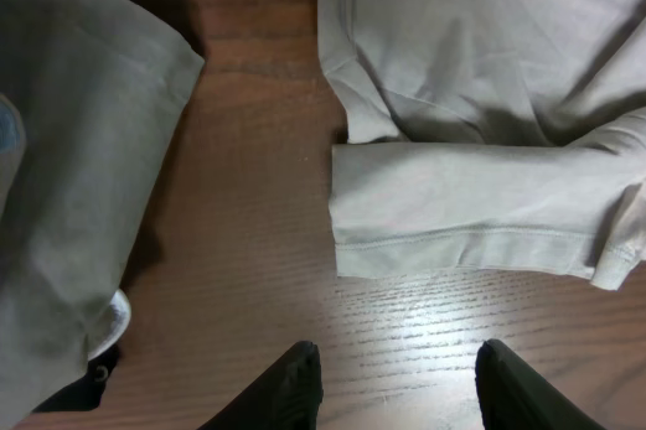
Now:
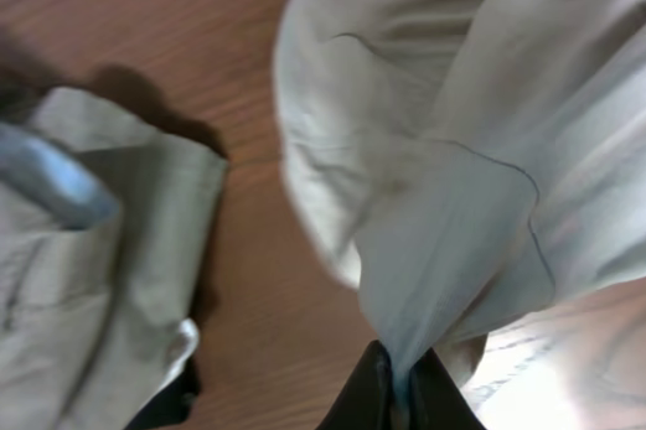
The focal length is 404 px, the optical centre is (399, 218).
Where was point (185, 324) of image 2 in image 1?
[116, 296]
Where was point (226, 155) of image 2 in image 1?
[204, 49]
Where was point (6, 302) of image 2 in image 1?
out of view
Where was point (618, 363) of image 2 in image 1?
[620, 394]
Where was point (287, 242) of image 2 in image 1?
[278, 197]
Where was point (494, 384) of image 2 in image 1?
hidden
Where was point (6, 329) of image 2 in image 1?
out of view
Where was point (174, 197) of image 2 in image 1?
[117, 107]
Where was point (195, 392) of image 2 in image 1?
[112, 363]
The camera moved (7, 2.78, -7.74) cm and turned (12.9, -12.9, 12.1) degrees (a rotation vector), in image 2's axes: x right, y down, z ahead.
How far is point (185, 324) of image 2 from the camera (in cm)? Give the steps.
In image 1: (116, 296)
Lens distortion: small
Corrected for the turn = (116, 296) rotated by (-12.9, 12.9, -12.1) degrees = (248, 429)
Disparity in y = 429 − 324 = 105 px
Pixels from centre = 429 − 218 = 211 px
Depth = (focal length × move down − pixels from centre × move ahead) / disparity = (404 × 2.78 − 211 × (-7.74)) / 105 = (1123.12 − (-1633.14)) / 105 = 2756.26 / 105 = 26.3 cm
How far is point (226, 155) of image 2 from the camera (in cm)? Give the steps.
In image 1: (204, 49)
Lens distortion: small
Corrected for the turn = (204, 49) rotated by (-12.9, 12.9, -12.1) degrees = (296, 186)
Disparity in x = 296 − 226 = 70 px
Pixels from centre = 296 − 399 = -103 px
Depth = (focal length × move right − pixels from centre × move ahead) / disparity = (404 × 7 − (-103) × (-7.74)) / 70 = (2828 − 797.22) / 70 = 2030.78 / 70 = 29.0 cm
